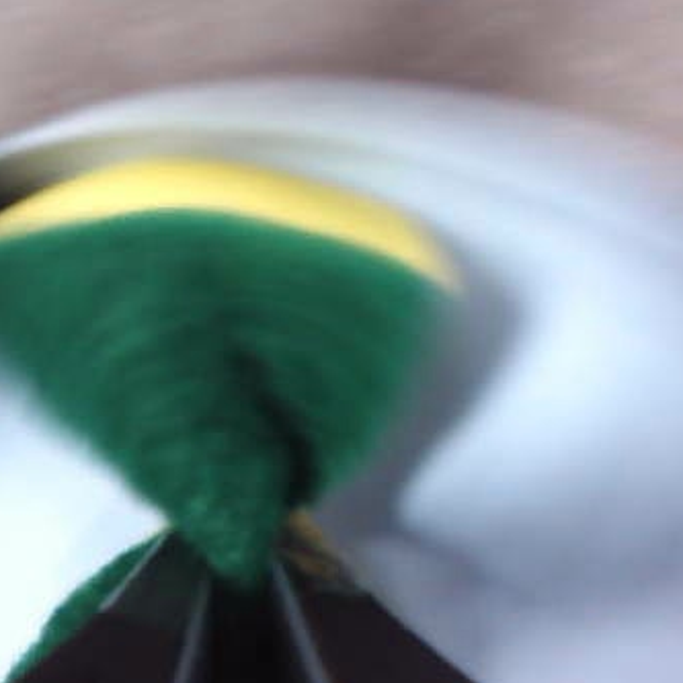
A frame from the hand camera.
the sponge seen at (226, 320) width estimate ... 0.066m
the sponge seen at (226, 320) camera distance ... 0.136m
